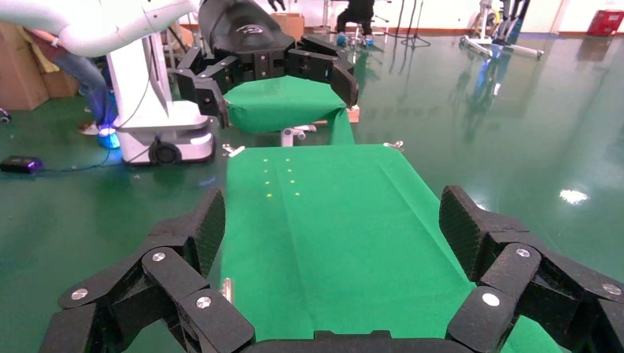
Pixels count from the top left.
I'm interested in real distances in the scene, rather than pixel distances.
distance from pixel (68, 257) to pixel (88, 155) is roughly 35.6 inches
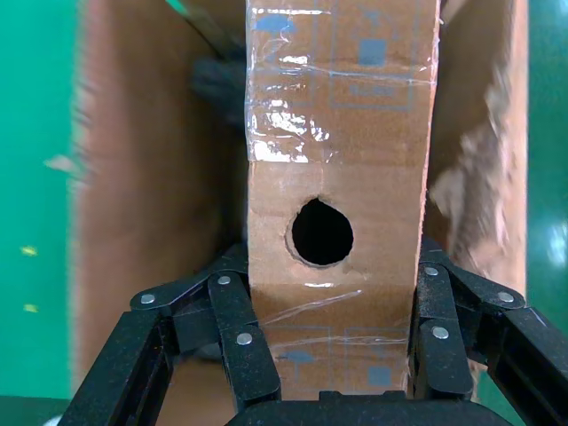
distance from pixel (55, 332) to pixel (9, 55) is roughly 13.7 inches
